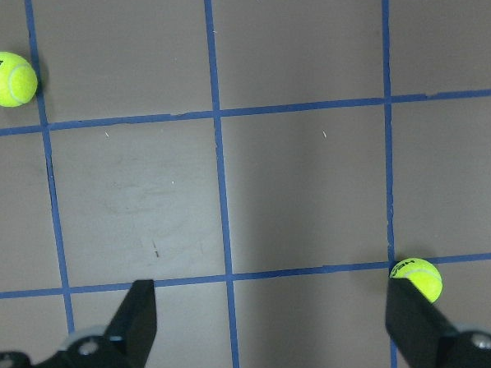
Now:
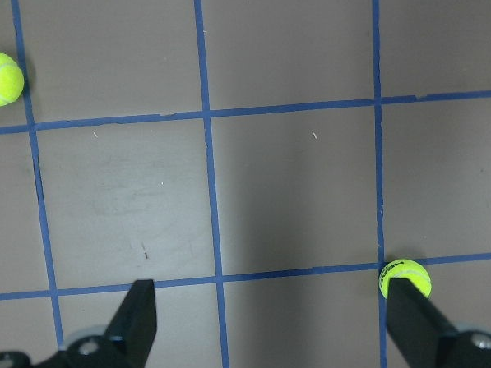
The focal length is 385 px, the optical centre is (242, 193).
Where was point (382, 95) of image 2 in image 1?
[392, 94]
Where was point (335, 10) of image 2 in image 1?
[345, 9]
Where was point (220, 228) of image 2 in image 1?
[230, 227]
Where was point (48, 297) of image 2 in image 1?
[61, 295]
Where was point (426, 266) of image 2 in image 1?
[437, 265]
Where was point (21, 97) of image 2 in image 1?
[35, 98]
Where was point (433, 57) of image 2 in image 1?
[444, 55]
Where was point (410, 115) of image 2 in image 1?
[421, 113]
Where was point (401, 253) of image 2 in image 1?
[412, 252]
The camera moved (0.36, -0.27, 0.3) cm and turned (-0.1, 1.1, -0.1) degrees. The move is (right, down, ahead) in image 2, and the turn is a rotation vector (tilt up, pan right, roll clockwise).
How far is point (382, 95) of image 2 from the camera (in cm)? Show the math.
Same point in image 1: (392, 94)
Lens distortion: small
Corrected for the turn = (392, 94) rotated by (0.1, -1.1, 0.1) degrees = (384, 94)
Disparity in x = 384 - 382 = 2 px, too small to triangulate
Depth by eye ≈ 53.5 cm
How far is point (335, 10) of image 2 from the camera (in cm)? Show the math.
Same point in image 1: (345, 9)
Lens distortion: small
Corrected for the turn = (345, 9) rotated by (0.1, -1.1, 0.1) degrees = (338, 9)
Disparity in x = 338 - 335 = 3 px, too small to triangulate
Depth by eye ≈ 51.9 cm
